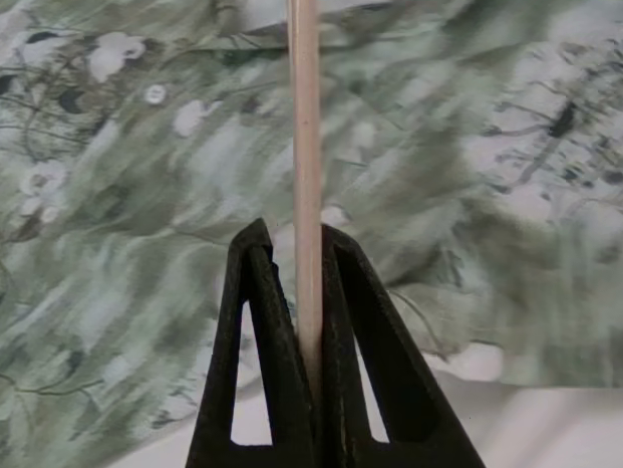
[INFO] closer one (the spot at x=365, y=173, the spot at x=268, y=20): the spot at x=365, y=173
[INFO] distance from camera to the spot at x=18, y=209: 40.7 cm
[INFO] the spot at x=53, y=267 depth value: 36.8 cm
